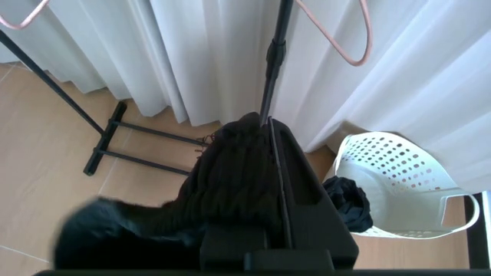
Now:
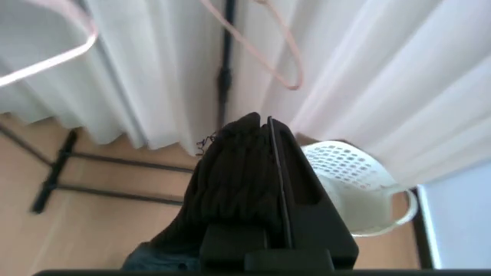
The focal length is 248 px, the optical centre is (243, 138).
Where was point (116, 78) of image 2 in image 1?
[164, 51]
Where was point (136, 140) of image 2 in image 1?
[179, 115]
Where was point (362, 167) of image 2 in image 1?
[415, 164]
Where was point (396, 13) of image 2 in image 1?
out of view
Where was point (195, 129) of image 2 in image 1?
[236, 108]
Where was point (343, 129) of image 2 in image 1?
[397, 121]
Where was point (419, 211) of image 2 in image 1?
[481, 220]
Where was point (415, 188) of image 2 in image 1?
[479, 195]
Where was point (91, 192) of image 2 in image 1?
[135, 161]
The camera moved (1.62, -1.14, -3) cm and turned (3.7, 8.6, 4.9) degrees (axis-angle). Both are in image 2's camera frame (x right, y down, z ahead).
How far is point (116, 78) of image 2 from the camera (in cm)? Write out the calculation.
Same point in image 1: (164, 51)
Lens distortion: small
Without the rotation = (164, 51) rotated by (-3.7, -8.6, -4.9) degrees = (116, 73)
Parallax in y = 73 - 78 = -5 px, too small to triangulate
Estimated depth ≈ 79.3 cm
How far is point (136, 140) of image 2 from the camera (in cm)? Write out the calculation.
Same point in image 1: (179, 115)
Lens distortion: small
Without the rotation = (179, 115) rotated by (-3.7, -8.6, -4.9) degrees = (137, 138)
Parallax in y = 138 - 140 = -2 px, too small to triangulate
Estimated depth ≈ 116.1 cm
